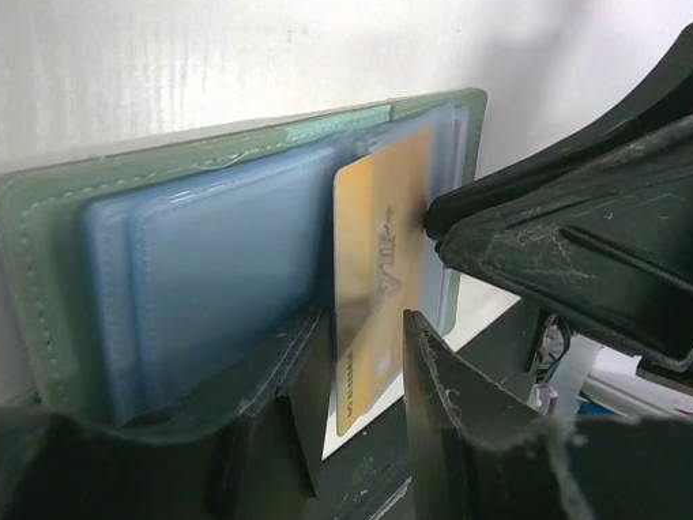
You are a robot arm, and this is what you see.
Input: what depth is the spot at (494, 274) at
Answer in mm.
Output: 158
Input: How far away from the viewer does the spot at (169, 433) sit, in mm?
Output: 67
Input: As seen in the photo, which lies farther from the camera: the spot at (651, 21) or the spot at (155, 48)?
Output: spot at (651, 21)
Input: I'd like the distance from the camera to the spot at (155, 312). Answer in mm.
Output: 108
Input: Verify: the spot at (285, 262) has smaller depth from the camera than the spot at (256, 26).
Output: no
